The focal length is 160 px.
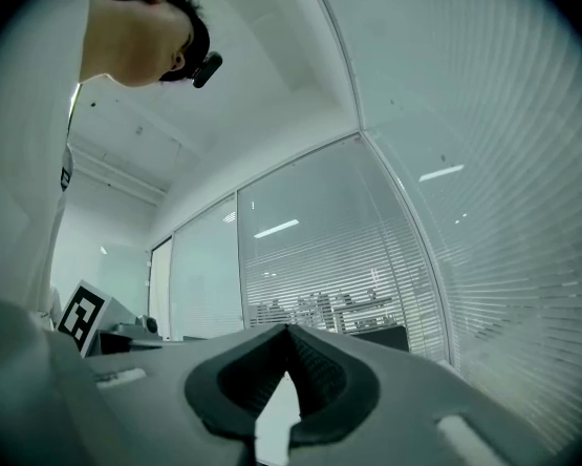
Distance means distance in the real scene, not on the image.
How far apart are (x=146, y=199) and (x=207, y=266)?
2022mm

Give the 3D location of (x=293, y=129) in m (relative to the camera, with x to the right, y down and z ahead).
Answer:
(0.023, -0.995, 1.388)

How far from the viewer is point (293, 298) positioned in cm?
91.5

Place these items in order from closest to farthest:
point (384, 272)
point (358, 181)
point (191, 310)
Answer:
1. point (384, 272)
2. point (358, 181)
3. point (191, 310)

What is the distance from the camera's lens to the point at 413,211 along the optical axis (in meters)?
0.75

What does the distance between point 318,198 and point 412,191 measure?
0.57m

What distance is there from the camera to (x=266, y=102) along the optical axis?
170.7 cm

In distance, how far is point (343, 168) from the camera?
1059 millimetres

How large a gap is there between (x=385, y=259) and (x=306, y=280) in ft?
1.52

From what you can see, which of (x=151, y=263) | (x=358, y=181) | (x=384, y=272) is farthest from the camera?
(x=151, y=263)

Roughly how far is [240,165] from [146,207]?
2062 mm

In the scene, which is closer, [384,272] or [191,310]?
[384,272]

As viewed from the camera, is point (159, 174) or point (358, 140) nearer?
point (358, 140)

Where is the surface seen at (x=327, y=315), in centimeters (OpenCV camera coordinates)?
(20.7, 45.7, 80.4)

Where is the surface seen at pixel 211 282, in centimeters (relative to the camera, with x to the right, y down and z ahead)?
(-68.3, 42.1, 122.7)

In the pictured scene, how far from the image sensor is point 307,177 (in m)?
1.16

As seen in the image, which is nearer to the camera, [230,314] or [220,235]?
[230,314]

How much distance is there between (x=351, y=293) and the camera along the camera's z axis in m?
0.80

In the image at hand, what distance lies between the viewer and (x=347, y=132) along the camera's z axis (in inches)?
44.01

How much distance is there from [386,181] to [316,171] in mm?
496

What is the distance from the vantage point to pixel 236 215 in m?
1.33

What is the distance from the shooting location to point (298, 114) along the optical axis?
4.723 ft

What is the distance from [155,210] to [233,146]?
1880 millimetres
